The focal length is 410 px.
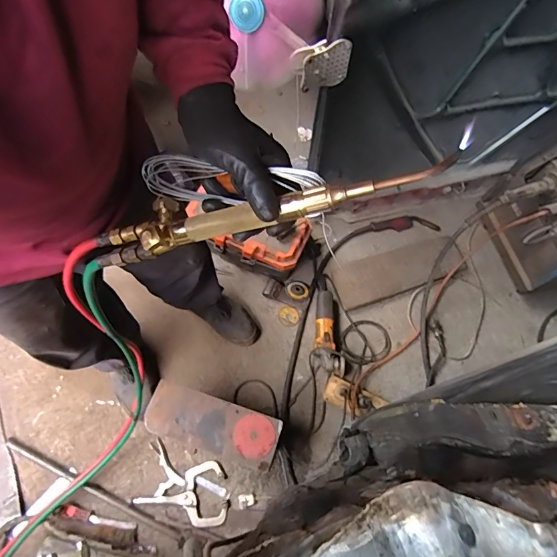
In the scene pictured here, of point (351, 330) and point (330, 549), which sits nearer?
point (330, 549)

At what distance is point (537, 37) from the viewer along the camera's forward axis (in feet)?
3.685

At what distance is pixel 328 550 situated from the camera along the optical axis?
13.19 inches

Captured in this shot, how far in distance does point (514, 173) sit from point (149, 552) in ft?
5.235

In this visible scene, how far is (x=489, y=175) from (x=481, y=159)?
2.81 inches

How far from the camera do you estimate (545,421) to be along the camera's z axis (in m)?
0.326

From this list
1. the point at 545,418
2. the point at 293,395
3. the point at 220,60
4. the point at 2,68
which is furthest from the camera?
the point at 293,395

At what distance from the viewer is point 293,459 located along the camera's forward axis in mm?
1202

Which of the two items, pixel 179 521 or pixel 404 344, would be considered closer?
pixel 179 521

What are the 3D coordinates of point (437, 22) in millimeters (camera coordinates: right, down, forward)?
(379, -612, 969)

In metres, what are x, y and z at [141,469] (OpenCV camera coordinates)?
(-0.401, 0.557, 1.184)

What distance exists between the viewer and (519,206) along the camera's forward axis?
1328mm

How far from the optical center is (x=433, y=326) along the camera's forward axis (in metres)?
1.398

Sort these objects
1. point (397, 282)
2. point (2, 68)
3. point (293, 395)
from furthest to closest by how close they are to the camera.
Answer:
point (397, 282)
point (293, 395)
point (2, 68)

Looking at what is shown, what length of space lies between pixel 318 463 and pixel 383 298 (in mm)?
579

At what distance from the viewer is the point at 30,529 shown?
3.574 ft

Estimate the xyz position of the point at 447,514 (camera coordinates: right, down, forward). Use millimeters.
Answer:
(134, 188, 322)

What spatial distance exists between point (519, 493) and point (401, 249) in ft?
4.248

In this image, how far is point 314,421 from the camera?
50.21 inches

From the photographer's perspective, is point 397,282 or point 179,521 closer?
point 179,521

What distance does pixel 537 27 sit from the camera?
1.094 meters

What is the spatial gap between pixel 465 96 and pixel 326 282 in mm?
732

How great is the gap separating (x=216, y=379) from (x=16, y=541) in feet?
2.147
